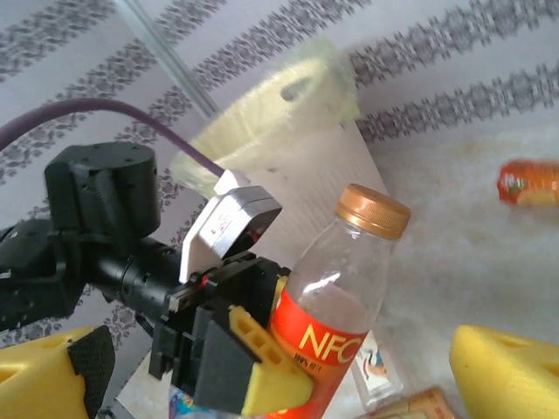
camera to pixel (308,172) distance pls Roughly 0.444 meters.
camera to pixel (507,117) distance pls Roughly 0.589 meters.
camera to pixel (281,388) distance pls Roughly 0.186 meters.
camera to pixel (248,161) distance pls Roughly 0.422 meters.
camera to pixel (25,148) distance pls Roughly 0.676 meters.
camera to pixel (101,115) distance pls Roughly 0.775 meters.
